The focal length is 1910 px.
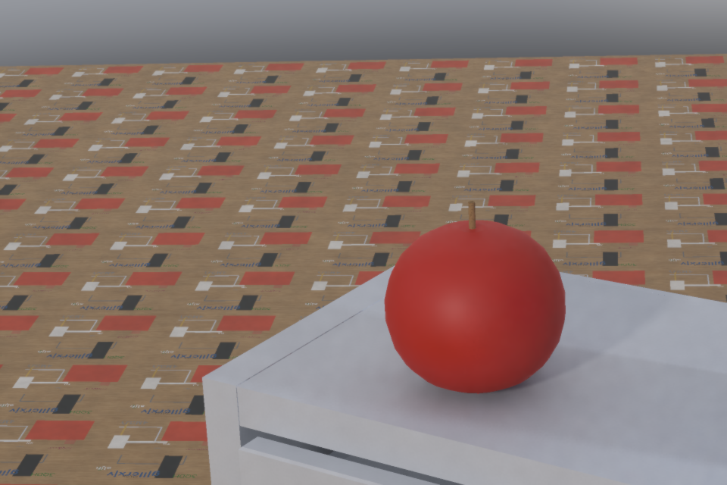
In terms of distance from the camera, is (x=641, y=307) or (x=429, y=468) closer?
(x=429, y=468)

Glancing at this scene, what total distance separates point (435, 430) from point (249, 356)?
10.2cm

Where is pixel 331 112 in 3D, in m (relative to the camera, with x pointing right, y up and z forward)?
(-0.081, 0.329, 4.843)

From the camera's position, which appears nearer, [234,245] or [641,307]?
[641,307]

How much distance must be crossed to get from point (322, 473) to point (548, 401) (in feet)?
0.29

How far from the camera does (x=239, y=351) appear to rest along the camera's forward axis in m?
3.44

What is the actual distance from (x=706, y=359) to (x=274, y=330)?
280.0 cm

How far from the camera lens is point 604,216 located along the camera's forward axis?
4.01m

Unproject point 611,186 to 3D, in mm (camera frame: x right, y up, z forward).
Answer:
(542, 122, 4186)

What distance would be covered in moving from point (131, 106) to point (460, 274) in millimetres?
4366

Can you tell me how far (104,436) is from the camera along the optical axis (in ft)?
10.28

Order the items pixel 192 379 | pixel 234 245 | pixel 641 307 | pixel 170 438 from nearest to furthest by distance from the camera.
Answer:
1. pixel 641 307
2. pixel 170 438
3. pixel 192 379
4. pixel 234 245

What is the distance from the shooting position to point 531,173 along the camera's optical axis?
14.119 ft

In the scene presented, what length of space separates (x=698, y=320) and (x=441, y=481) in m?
0.14

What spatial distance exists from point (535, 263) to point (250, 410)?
12.6 centimetres

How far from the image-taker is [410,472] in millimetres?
818

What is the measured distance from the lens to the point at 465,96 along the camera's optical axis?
4917mm

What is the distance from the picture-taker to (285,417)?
2.382ft

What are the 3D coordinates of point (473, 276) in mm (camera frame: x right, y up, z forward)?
(39, -12, 686)

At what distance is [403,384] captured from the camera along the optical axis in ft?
2.39

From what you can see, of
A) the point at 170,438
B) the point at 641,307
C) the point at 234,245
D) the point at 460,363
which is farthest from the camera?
the point at 234,245

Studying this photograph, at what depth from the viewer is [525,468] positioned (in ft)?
2.19

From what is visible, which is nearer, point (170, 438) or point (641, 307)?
point (641, 307)
